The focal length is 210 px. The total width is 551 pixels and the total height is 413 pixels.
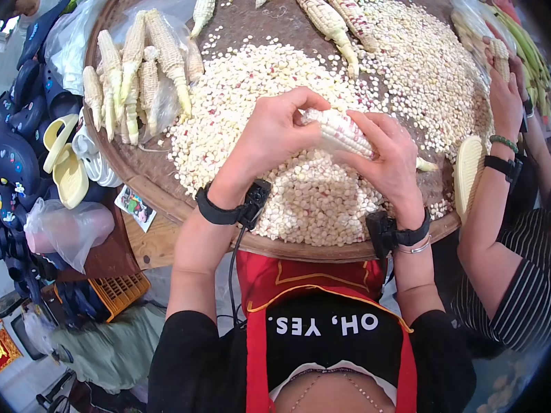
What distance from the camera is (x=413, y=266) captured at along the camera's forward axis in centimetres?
26.1

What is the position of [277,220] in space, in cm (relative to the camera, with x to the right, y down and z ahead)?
(0.3, 2.3, 33.7)

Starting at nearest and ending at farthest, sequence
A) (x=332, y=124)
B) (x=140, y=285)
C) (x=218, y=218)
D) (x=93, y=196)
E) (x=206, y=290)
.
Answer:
1. (x=332, y=124)
2. (x=218, y=218)
3. (x=206, y=290)
4. (x=93, y=196)
5. (x=140, y=285)

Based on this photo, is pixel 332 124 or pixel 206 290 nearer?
pixel 332 124

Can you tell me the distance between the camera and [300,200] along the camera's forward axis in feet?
1.05

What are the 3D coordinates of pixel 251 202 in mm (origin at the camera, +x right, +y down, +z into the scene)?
(-31, -6, 267)

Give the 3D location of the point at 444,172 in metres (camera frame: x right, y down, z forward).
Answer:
(0.333, -0.064, 0.310)

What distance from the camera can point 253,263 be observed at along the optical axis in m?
0.45

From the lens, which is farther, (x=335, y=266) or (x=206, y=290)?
(x=335, y=266)

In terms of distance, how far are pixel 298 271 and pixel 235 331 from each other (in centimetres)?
19.9

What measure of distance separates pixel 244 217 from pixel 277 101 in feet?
0.51

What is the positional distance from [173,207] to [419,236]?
38.3 cm

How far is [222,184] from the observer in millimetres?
214

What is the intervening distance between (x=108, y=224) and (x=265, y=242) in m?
0.37

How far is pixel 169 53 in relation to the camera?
257mm

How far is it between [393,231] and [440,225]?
0.502 ft

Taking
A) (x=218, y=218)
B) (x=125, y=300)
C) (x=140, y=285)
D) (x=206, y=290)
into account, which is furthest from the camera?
(x=140, y=285)

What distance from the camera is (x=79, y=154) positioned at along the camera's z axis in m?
0.30

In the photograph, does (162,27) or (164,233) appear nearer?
(162,27)

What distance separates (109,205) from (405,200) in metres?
0.60

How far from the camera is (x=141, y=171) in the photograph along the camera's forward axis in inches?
13.53

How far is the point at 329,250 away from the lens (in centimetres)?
33.1

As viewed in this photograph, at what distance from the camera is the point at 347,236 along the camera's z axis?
343mm
